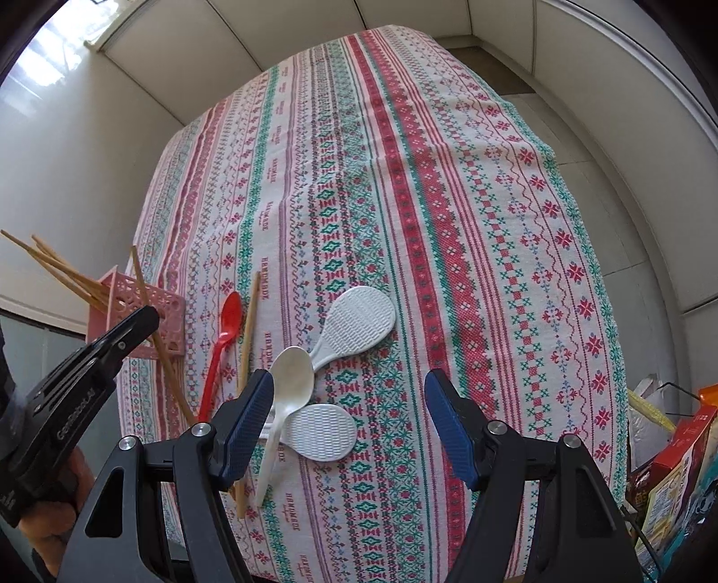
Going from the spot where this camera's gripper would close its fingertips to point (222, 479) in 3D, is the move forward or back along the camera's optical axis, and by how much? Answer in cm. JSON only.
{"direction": "back", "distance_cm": 7.3}

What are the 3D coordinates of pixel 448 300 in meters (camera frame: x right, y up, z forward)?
(0.071, 0.002, 0.192)

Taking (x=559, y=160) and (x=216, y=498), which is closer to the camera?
(x=216, y=498)

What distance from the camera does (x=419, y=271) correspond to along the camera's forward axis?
20.5 cm

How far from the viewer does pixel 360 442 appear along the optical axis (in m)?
0.188

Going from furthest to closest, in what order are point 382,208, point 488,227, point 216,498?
point 382,208
point 488,227
point 216,498

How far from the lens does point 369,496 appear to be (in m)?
0.174

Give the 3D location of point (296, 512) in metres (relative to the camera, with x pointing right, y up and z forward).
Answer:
(-0.047, -0.182, 0.185)

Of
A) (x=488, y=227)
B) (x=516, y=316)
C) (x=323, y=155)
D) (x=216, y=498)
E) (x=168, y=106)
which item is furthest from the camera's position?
(x=168, y=106)

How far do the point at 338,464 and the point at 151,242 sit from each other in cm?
41.0

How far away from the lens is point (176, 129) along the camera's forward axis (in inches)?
30.42

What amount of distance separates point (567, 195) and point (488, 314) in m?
0.139

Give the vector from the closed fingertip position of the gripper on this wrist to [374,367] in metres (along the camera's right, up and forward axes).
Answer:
(0.016, -0.011, 0.069)

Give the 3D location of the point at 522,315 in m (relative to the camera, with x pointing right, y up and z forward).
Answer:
(0.124, -0.010, 0.171)

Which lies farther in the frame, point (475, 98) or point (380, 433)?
point (475, 98)

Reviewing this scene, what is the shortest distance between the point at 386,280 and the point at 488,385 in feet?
0.359

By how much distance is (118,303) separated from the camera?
187mm

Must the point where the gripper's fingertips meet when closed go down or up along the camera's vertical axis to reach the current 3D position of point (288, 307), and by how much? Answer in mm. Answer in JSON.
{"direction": "up", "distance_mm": 32}

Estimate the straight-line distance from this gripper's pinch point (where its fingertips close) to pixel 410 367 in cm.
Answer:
7.4

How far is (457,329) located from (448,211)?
0.097 m

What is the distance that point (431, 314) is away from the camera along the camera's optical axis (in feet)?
0.636

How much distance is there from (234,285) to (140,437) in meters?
0.267

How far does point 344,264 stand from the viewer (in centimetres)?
22.5

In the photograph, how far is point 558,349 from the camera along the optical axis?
0.156m

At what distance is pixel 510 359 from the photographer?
0.168 meters

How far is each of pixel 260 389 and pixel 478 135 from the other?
28.2cm

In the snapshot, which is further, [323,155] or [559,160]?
[559,160]
